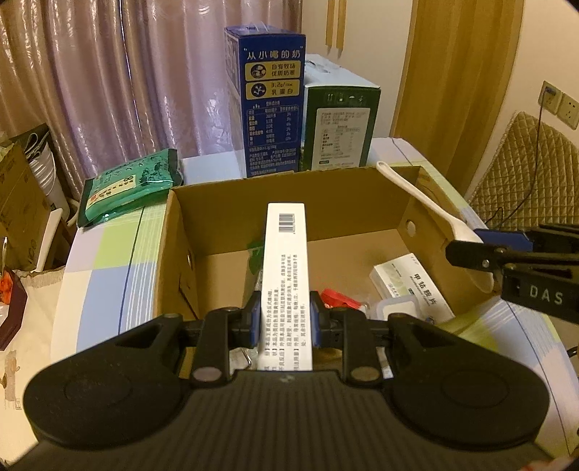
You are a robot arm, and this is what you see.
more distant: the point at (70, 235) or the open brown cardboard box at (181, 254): The point at (70, 235).
